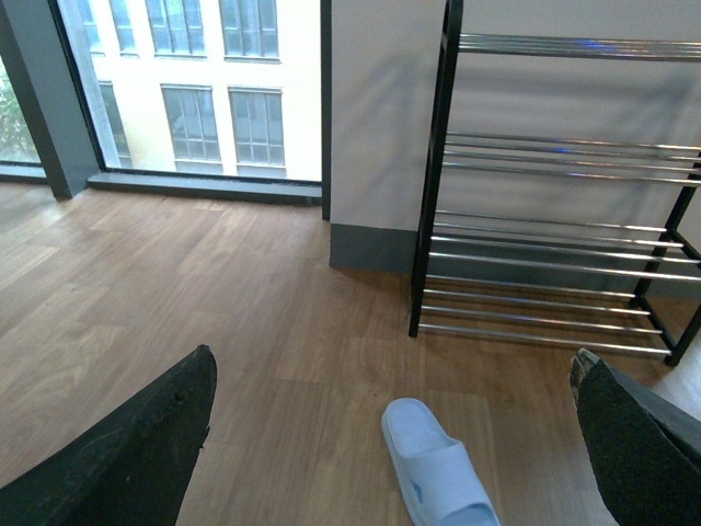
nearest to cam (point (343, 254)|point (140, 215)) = point (343, 254)
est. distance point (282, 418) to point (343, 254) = 462 millimeters
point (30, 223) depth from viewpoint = 1253 millimeters
